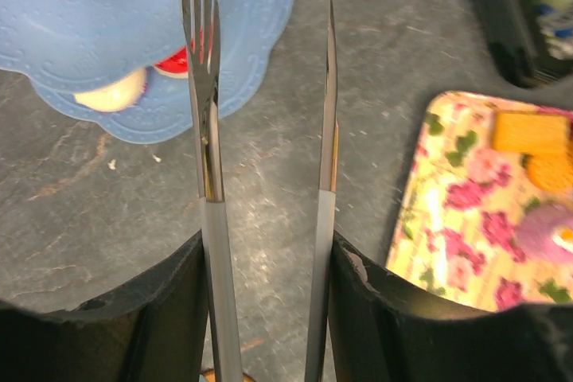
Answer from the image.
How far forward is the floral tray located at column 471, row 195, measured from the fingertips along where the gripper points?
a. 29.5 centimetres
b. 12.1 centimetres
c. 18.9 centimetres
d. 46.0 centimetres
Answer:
b
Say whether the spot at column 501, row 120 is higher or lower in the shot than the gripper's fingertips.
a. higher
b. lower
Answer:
a
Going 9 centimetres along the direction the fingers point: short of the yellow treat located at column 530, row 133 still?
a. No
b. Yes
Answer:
b
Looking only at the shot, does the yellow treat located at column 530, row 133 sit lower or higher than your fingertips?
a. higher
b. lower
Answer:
a
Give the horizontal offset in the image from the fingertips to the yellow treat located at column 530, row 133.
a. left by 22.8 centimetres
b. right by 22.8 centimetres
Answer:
b
